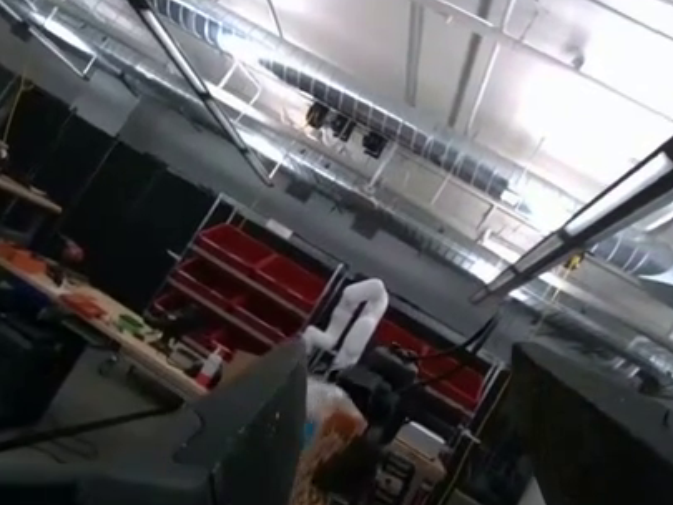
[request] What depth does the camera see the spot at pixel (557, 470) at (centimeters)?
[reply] I'd estimate 8.3 centimeters.
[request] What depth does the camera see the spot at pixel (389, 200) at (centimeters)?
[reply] I'd estimate 506.6 centimeters.
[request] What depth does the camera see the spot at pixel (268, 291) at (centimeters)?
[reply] I'd estimate 470.9 centimeters.
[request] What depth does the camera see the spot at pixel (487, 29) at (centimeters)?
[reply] I'd estimate 318.7 centimeters.
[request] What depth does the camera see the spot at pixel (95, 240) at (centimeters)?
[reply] I'd estimate 469.1 centimeters.
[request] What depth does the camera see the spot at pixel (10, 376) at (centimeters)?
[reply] I'd estimate 277.1 centimeters.
